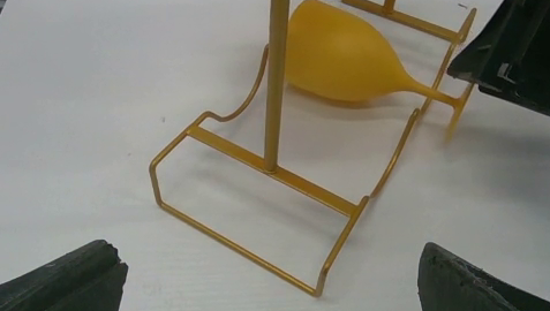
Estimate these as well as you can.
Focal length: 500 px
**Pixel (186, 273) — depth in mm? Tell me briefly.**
Somewhere near 375 mm.

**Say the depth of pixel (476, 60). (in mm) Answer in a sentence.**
It's 384 mm away.

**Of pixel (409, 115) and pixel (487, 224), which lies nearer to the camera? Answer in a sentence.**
The nearer one is pixel (487, 224).

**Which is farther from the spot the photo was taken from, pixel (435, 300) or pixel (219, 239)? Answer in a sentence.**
Pixel (219, 239) lies farther out.

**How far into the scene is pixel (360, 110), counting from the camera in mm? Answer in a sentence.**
It's 485 mm away.

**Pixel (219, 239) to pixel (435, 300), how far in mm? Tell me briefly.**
279 mm

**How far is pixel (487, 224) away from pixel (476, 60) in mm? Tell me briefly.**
roughly 132 mm

